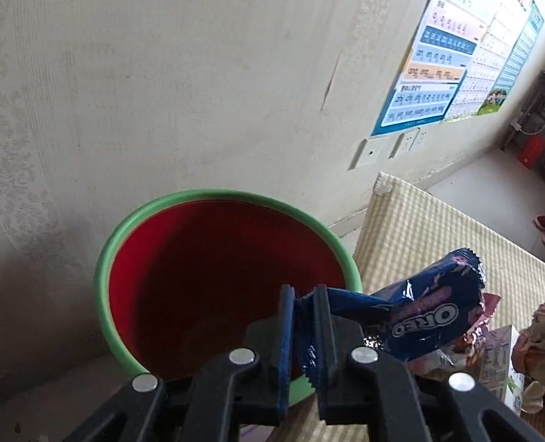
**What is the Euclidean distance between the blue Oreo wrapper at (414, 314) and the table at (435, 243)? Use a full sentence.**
The straight-line distance between the blue Oreo wrapper at (414, 314) and the table at (435, 243) is 11.6 inches.

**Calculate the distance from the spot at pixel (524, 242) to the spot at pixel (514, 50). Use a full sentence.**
distance from the spot at pixel (524, 242) to the spot at pixel (514, 50) is roughly 36.6 inches

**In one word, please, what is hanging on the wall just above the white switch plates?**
Calendar

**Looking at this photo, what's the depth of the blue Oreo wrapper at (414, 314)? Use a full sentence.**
The z-distance from the camera to the blue Oreo wrapper at (414, 314) is 5.8 inches.

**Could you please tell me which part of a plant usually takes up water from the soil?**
The roots

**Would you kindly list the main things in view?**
Oreo wrapper, red-and-green round container, table, calendar, gripper

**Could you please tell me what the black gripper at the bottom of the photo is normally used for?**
Grasping and holding objects

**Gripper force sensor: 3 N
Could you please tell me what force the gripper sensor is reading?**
3 N

